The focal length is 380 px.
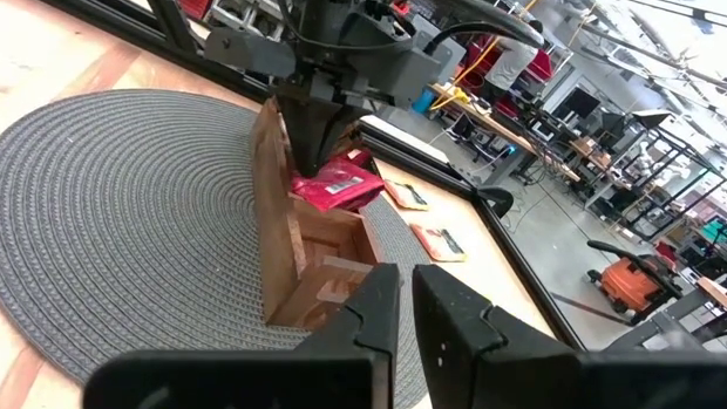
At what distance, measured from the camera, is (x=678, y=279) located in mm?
2891

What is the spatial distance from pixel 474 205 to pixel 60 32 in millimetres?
582

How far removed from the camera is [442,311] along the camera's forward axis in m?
0.074

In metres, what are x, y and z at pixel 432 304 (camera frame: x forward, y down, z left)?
(0.081, 0.021, -0.015)

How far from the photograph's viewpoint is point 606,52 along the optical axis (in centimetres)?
410.7

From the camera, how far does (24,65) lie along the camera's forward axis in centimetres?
29.3

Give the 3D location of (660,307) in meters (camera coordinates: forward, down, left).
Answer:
(2.864, 0.797, -2.294)

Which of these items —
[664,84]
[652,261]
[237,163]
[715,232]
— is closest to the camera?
[237,163]

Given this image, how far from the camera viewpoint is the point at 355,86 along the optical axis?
0.944 feet

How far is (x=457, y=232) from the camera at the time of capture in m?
0.529

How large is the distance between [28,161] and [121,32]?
0.772 feet

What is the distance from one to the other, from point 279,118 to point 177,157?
0.324ft

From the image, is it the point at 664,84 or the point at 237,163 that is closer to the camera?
the point at 237,163

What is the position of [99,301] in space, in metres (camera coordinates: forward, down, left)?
(0.197, 0.051, 0.137)

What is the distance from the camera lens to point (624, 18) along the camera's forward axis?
13.042ft

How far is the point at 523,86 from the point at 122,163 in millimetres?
3813

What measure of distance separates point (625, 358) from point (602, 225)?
482.5cm

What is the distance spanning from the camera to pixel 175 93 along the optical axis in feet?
1.255

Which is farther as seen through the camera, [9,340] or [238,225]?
[238,225]

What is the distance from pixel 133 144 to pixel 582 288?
11.387ft

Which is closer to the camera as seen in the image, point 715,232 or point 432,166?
point 432,166

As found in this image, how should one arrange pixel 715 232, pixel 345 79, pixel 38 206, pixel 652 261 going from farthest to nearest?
pixel 715 232 > pixel 652 261 > pixel 345 79 > pixel 38 206

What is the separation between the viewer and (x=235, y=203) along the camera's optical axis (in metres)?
0.313
